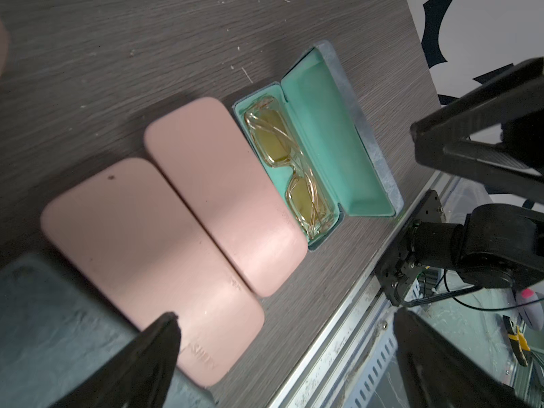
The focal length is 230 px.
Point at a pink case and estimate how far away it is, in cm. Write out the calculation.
Location: (120, 224)
Edges: (81, 183), (246, 348)
Size in pixels = sqrt((246 - 81)^2 + (348 - 183)^2) = 233 px
True size: about 15.9 cm
Distance from the camera = focal length * true size / size in pixels = 230 * 15.9 / 233 = 15.7 cm
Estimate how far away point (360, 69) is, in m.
0.332
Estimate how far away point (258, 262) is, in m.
0.195
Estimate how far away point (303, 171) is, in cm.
24.7
